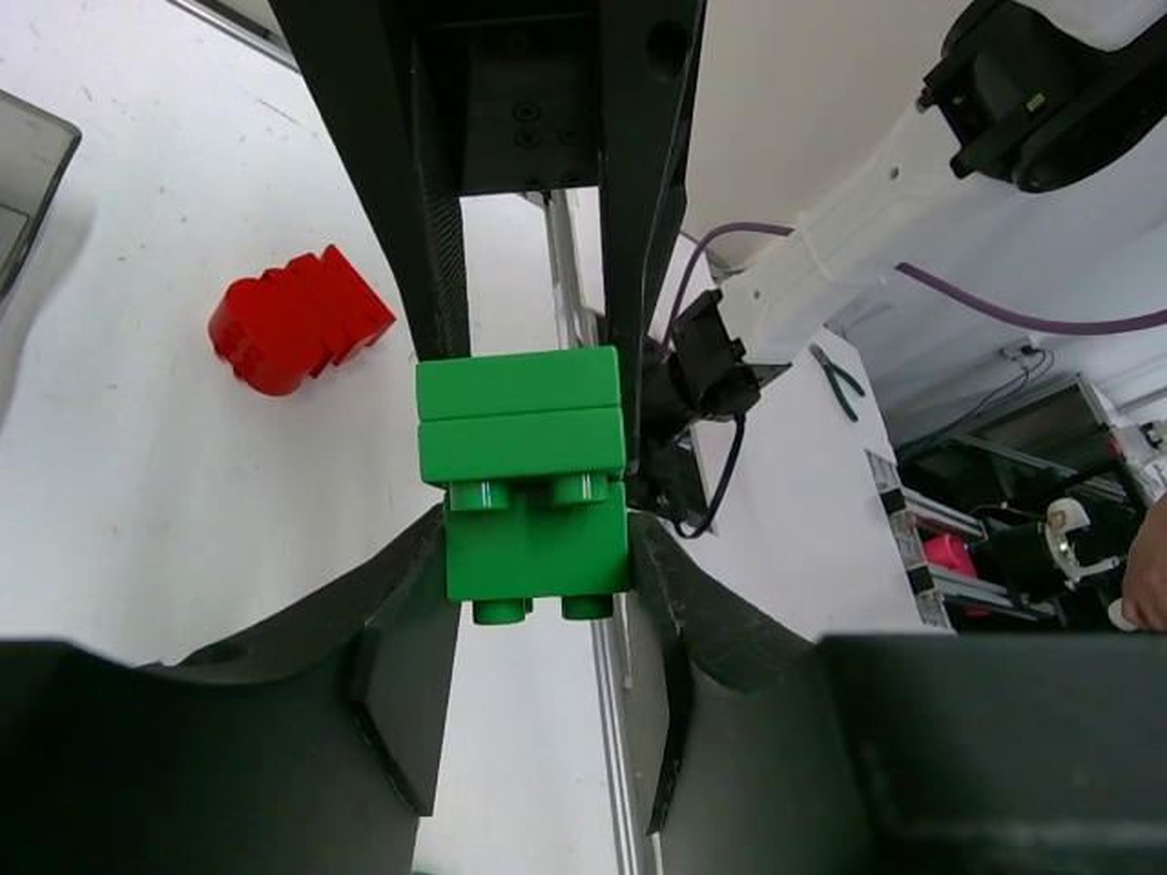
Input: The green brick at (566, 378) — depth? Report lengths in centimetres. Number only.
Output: 11.4
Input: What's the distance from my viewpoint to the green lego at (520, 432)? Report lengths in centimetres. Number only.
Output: 11.2
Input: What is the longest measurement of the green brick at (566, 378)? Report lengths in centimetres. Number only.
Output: 3.1
